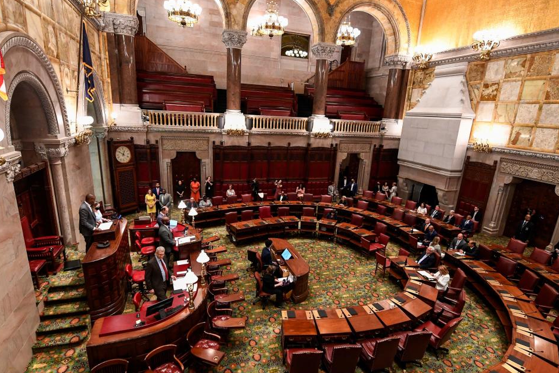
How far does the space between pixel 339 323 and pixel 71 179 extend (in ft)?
28.5

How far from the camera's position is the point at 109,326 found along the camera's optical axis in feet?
19.0

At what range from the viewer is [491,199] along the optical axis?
13994 millimetres

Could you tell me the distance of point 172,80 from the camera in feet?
58.8

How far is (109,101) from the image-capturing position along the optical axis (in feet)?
47.2

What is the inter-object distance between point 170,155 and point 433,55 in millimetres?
15089

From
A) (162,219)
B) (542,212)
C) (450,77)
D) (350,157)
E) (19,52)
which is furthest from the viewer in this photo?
(350,157)

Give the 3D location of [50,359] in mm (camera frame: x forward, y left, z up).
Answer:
(6070, 4540, -3440)

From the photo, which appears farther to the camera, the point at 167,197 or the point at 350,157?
the point at 350,157

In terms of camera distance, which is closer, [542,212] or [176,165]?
[542,212]

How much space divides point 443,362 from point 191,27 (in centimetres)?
2167

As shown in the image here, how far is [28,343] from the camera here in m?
6.01

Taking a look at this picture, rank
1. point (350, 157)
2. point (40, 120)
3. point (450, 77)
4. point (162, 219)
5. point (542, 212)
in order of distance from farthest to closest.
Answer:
point (350, 157) > point (450, 77) > point (542, 212) > point (162, 219) > point (40, 120)

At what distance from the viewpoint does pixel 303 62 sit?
22906mm

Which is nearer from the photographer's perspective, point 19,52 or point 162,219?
point 19,52

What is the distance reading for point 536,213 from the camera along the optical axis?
1287 centimetres

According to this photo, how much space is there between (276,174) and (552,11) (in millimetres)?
13509

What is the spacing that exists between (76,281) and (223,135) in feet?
34.1

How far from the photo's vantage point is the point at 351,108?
65.1 ft

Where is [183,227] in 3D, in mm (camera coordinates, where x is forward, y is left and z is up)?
(10613, 3283, -1412)

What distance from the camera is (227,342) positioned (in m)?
7.05

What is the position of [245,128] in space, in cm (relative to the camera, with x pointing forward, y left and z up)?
(1645, 177, 302)

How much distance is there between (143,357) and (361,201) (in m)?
11.5
